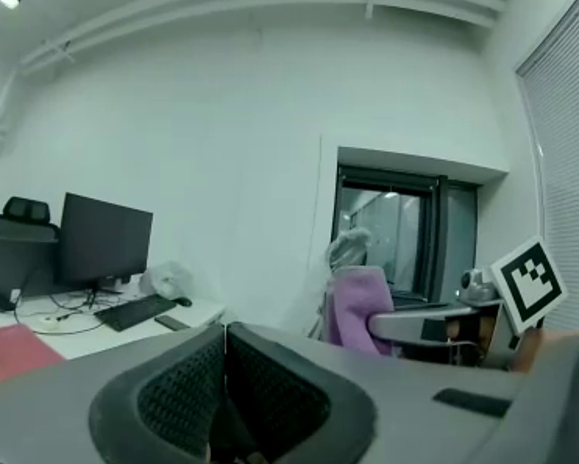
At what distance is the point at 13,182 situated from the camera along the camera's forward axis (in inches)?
60.97

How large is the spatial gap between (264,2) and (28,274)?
2.167m

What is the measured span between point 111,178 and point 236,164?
42.09 inches

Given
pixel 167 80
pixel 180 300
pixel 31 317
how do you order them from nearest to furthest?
1. pixel 31 317
2. pixel 180 300
3. pixel 167 80

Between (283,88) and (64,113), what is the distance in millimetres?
2341

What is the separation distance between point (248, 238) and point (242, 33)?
1.673 m

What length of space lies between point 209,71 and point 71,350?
1947 millimetres

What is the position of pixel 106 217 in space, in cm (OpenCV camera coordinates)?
(-80.2, -5.0, 84.2)

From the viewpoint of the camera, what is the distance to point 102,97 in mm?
1561

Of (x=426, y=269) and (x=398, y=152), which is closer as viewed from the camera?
(x=398, y=152)

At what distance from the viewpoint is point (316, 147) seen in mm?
1433

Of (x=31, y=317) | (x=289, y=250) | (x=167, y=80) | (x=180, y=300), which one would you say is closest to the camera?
(x=31, y=317)

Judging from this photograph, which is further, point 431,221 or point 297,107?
point 431,221

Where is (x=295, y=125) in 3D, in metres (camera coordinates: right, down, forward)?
(0.062, -0.677, 1.452)

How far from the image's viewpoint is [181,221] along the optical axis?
1446 millimetres

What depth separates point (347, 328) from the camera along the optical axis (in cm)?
24.2

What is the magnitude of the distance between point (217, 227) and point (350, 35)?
68.51 inches

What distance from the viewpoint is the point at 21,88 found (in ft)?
4.914

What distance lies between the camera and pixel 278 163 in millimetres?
1437

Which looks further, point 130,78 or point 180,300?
point 130,78

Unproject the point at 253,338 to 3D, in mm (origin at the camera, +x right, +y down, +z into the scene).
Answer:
(-14, 46, 99)

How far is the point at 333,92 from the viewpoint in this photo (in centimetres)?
145.9

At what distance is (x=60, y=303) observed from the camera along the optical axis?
651mm
